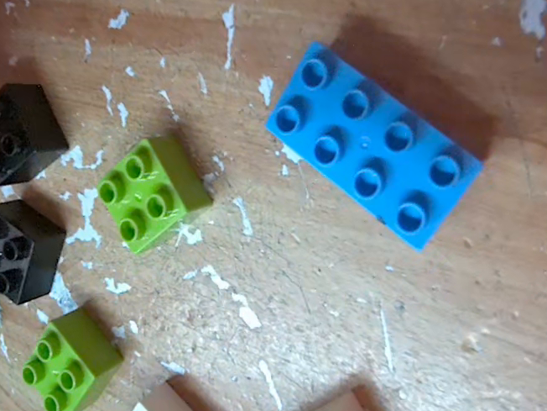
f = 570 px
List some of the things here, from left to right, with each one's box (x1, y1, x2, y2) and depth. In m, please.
lime green toy brick: [98, 136, 211, 254], 0.214 m
blue toy brick: [267, 44, 482, 250], 0.173 m

